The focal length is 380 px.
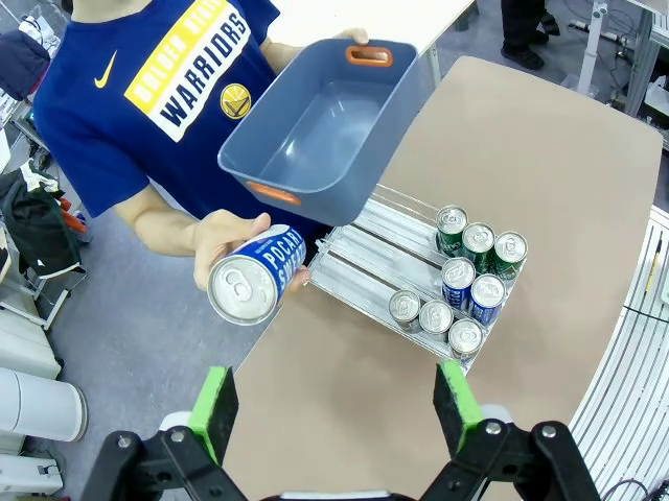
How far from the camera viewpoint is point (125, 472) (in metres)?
0.07

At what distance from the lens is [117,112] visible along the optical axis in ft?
1.62

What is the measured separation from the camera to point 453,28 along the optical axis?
88.80 inches

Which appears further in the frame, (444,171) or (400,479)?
(444,171)

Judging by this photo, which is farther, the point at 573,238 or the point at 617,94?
the point at 617,94

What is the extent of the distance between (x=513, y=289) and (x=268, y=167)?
0.49 metres

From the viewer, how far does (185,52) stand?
0.53 metres

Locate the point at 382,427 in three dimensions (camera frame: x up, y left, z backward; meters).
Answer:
(-0.311, -0.081, -0.618)

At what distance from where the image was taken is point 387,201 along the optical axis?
788mm

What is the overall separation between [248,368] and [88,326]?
2.01 metres

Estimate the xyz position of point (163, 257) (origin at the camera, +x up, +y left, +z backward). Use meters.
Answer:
(-0.028, 1.040, -2.112)

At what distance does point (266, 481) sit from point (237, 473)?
0.213ft

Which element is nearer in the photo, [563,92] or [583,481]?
[583,481]

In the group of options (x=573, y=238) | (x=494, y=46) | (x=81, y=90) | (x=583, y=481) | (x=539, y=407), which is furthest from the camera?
(x=494, y=46)

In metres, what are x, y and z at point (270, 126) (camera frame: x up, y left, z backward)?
(0.197, 0.103, -0.563)

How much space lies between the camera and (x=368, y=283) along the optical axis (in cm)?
72.7

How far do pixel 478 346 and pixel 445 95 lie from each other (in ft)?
2.08

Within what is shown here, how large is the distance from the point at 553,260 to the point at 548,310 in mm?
99

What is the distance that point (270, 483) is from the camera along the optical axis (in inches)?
24.67

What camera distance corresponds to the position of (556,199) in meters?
0.68

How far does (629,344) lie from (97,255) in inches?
114.70

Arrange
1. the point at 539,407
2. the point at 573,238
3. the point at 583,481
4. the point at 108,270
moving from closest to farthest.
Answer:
the point at 583,481 → the point at 539,407 → the point at 573,238 → the point at 108,270

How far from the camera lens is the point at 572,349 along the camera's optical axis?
0.57 meters
